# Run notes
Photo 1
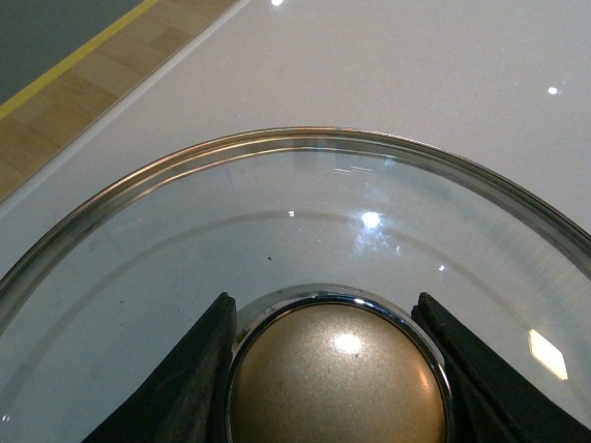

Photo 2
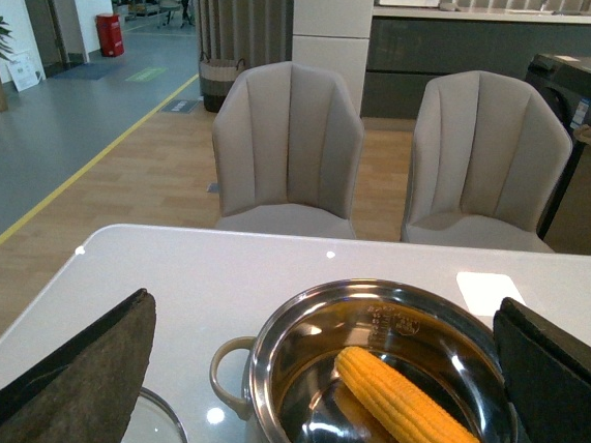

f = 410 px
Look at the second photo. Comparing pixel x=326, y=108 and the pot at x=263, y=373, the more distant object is pixel x=326, y=108.
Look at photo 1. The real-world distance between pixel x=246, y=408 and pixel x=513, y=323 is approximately 14.0 centimetres.
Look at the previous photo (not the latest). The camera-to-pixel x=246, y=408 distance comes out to 7.4 centimetres.
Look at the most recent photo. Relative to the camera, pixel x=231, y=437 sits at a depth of 44.8 centimetres.
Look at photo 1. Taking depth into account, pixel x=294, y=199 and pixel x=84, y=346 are 11.1 centimetres apart.
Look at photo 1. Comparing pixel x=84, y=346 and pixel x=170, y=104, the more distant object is pixel x=170, y=104.
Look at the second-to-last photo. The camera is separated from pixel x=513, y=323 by 17.2 centimetres.
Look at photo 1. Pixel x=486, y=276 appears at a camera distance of 18.1 centimetres.
